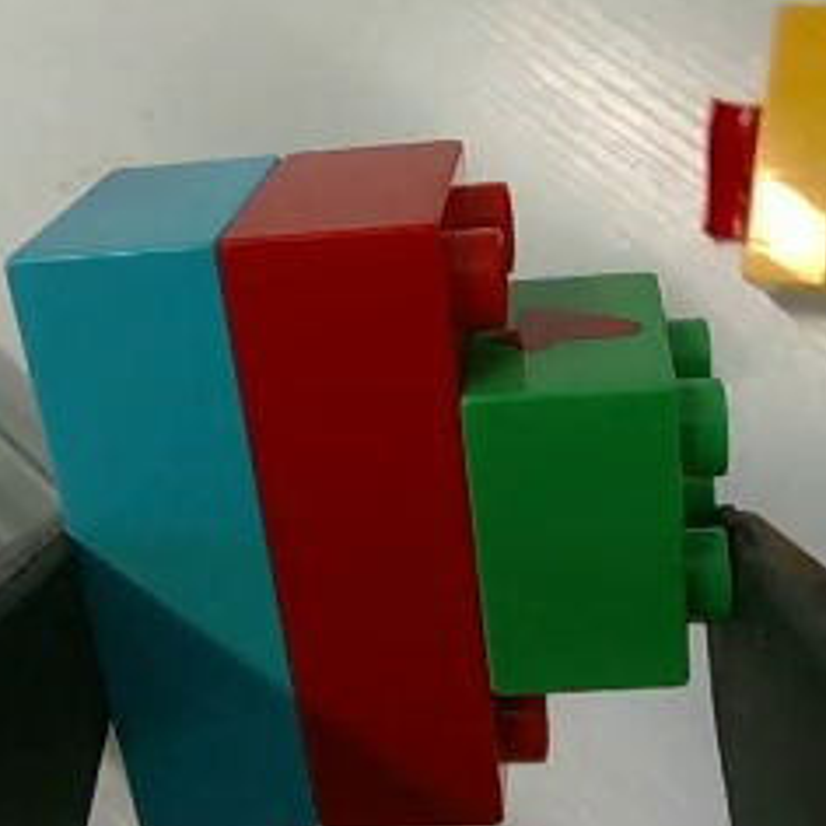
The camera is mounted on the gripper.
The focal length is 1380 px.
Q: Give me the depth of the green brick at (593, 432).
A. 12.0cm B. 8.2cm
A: A
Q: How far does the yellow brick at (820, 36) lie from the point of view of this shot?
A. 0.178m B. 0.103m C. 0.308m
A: C
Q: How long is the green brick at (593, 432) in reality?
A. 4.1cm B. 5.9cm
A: A
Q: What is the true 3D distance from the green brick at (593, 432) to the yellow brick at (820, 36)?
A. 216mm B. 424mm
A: A
